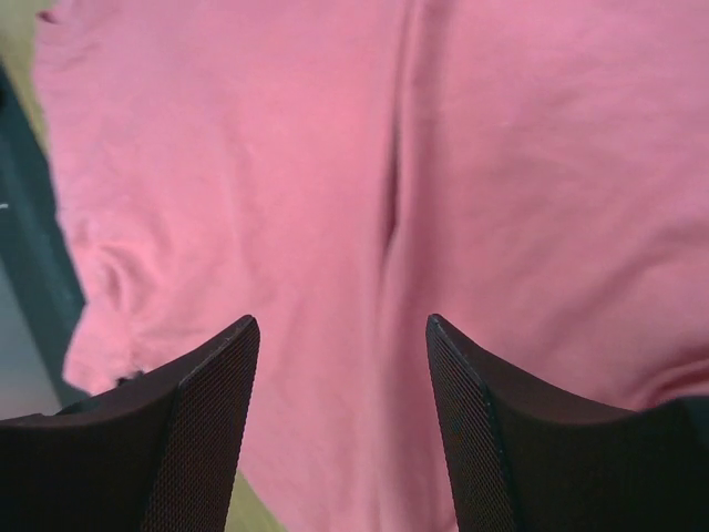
- Depth-wise, how much farther is the spot at (458, 202) than the spot at (204, 406) in metres? Reply in plain English.
- The spot at (458, 202) sits 0.12 m further back.
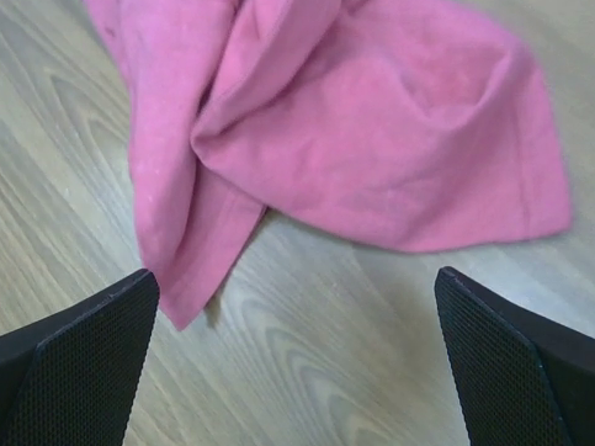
- Depth-wise, how much farther is the spot at (345, 32) than the spot at (129, 389) in metres? Reply in plain English.
- The spot at (345, 32) sits 0.13 m further back.
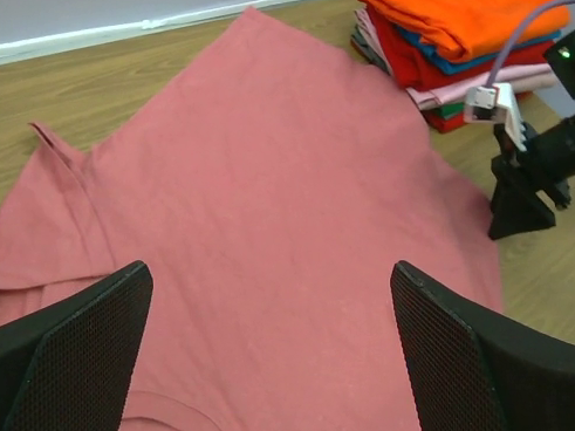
- Depth-wise, how much farther is the spot at (148, 385) than the spot at (418, 306) in metres? Reply in plain English.
- The spot at (148, 385) sits 0.26 m further back.
